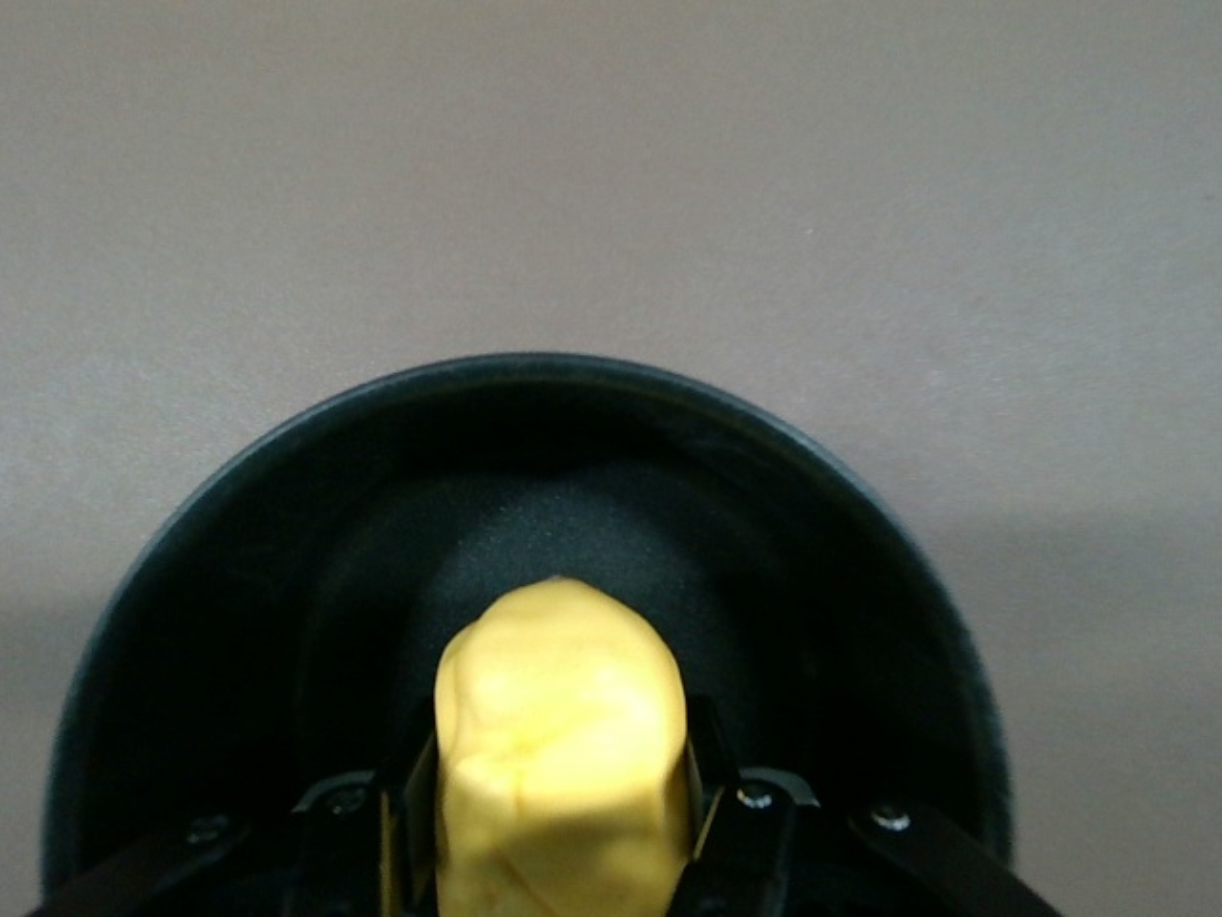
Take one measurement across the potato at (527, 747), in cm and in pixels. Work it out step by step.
Physical span ≈ 4.8 cm
Opposite edges: (430, 747), (688, 747)
Span in pixels = 688 − 430 = 258 px
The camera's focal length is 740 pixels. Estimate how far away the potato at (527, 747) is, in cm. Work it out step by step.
Depth = focal length × physical span / span in pixels = 740 × 4.8 / 258 = 13.8 cm
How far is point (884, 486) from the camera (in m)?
0.220
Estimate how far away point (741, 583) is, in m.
0.213
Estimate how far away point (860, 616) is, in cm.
17.4
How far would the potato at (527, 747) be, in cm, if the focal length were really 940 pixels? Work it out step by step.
Depth = focal length × physical span / span in pixels = 940 × 4.8 / 258 = 17.5 cm
